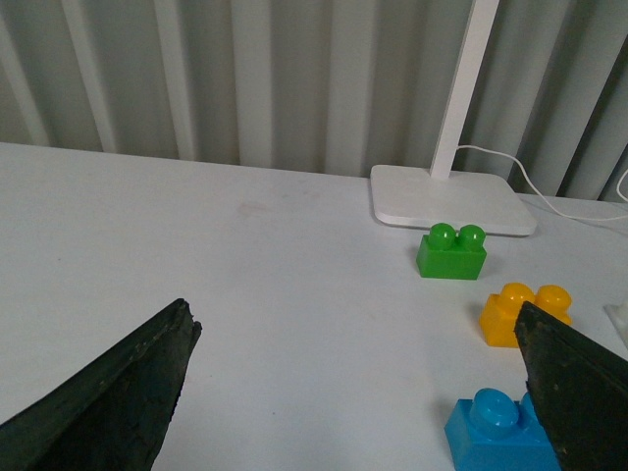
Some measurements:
To center on the block at pixel <449, 255>, the arm must translate right.
The gripper's remaining advance to be level with the block at pixel <449, 255> is 28.8 cm.
